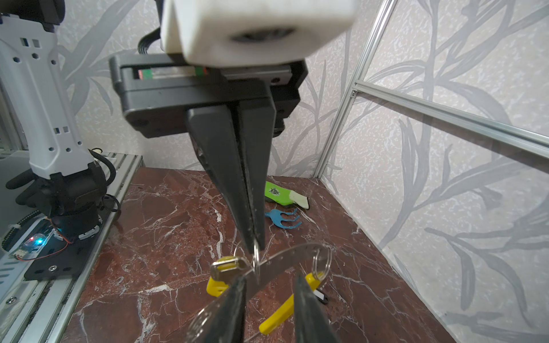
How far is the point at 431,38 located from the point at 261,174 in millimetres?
710

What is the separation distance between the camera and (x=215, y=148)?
9.7cm

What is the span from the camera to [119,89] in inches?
3.39

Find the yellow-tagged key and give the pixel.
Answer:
[229, 266]

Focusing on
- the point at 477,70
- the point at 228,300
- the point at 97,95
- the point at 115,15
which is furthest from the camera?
the point at 97,95

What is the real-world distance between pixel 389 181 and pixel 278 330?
0.52 meters

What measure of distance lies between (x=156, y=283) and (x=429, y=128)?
0.73m

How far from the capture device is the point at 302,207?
2.136 feet

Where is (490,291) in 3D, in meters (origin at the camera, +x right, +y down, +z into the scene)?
(0.469, 0.233, 0.404)

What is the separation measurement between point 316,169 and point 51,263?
2.824ft

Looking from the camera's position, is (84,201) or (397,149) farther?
(397,149)

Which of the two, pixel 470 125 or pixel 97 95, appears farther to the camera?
pixel 97 95

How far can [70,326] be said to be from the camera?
0.28 m

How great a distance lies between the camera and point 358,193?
0.73 m

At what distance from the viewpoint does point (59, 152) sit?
11.44 inches

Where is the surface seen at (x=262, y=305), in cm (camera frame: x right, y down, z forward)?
(-1.0, 24.1, 37.4)

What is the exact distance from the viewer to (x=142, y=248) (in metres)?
0.41

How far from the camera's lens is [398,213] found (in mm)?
589
